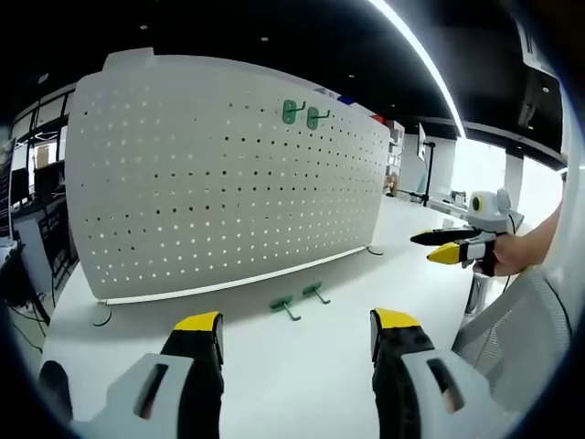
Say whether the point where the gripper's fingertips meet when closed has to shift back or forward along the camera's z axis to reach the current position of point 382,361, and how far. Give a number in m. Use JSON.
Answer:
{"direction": "back", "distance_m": 0.063}

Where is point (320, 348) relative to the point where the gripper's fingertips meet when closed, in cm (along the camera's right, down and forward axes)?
(3.8, 12.2, 10.1)

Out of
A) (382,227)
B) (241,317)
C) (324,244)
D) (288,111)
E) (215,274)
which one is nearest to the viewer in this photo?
(241,317)

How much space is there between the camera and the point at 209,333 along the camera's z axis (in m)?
0.078

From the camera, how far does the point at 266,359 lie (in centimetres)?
20.0

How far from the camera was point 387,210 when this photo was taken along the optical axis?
1169mm

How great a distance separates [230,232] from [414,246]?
2.089 ft

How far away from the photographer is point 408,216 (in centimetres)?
112.1

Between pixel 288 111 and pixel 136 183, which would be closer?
pixel 136 183

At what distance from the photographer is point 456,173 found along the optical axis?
3.773 m

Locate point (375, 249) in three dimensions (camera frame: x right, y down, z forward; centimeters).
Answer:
(25.3, 8.1, 57.0)

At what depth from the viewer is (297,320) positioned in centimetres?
27.7

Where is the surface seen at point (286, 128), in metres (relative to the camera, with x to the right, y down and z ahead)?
(-0.014, -0.160, 0.299)

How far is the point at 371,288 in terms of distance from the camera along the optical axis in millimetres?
373

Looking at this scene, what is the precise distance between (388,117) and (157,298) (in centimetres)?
543.9

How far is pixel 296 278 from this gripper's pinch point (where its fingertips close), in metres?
0.274

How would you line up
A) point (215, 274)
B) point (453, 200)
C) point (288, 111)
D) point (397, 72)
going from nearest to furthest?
point (288, 111) < point (215, 274) < point (397, 72) < point (453, 200)

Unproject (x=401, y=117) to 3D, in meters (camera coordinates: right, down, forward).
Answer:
(2.747, -2.724, 3.872)

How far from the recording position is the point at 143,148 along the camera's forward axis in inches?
7.32

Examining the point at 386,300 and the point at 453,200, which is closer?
the point at 386,300

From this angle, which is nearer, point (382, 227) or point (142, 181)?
point (142, 181)

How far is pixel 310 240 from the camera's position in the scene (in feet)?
1.369

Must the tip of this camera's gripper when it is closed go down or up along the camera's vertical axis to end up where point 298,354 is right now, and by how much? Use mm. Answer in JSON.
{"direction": "down", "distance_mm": 123}

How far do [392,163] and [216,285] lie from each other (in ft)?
15.887

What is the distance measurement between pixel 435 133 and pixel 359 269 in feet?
19.047

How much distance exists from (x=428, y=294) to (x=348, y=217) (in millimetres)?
278

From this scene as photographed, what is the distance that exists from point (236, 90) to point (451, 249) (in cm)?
37.5
